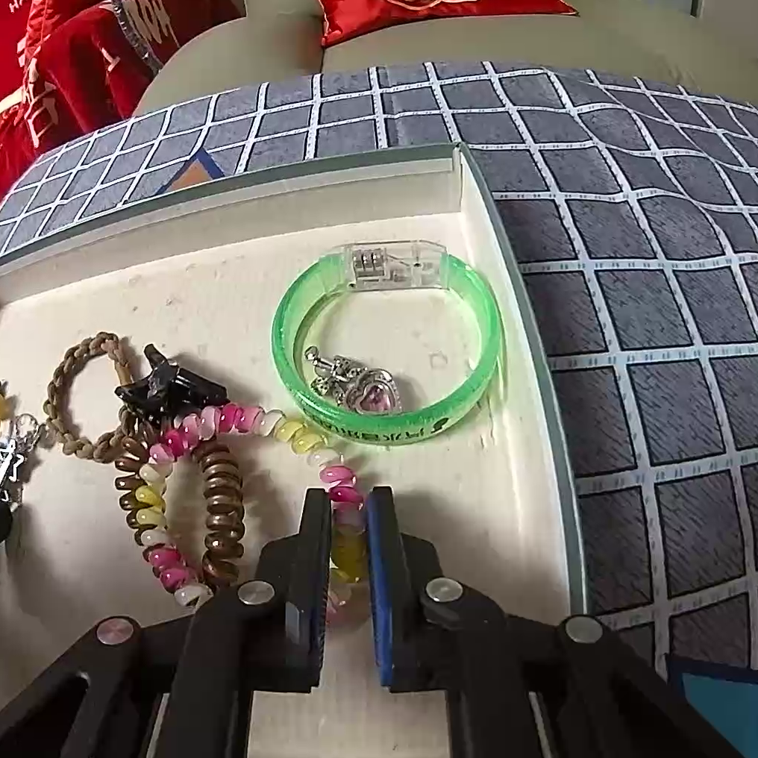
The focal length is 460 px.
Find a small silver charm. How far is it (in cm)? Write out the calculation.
Location: (362, 389)
Endpoints: (315, 372), (400, 400)
Apparent size = √((400 − 315)² + (400 − 372)²) = 89 px
Physical size ≈ 2.8 cm
Depth = focal length × physical size / apparent size = 460 × 2.8 / 89 = 14.5 cm
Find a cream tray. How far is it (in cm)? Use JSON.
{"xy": [188, 271], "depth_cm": 19.2}
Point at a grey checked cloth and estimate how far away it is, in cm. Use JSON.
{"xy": [677, 277], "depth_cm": 14.9}
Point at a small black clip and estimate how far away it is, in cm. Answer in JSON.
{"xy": [171, 389], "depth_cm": 14.1}
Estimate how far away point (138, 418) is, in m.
0.144
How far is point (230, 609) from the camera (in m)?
0.071
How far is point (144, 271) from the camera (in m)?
0.199
